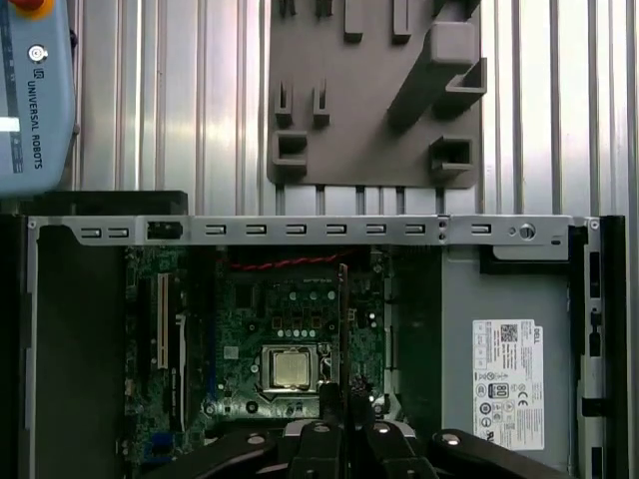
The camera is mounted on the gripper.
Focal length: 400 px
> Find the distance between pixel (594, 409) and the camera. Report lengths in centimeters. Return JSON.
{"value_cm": 22.5}
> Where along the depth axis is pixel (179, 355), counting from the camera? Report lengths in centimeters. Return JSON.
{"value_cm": 30.0}
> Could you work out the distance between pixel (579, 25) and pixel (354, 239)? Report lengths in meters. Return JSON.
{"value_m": 0.375}
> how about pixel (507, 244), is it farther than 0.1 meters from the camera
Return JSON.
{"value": true}
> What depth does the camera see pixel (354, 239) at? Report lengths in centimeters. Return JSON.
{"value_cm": 21.9}
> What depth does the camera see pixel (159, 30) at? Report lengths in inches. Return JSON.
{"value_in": 15.3}
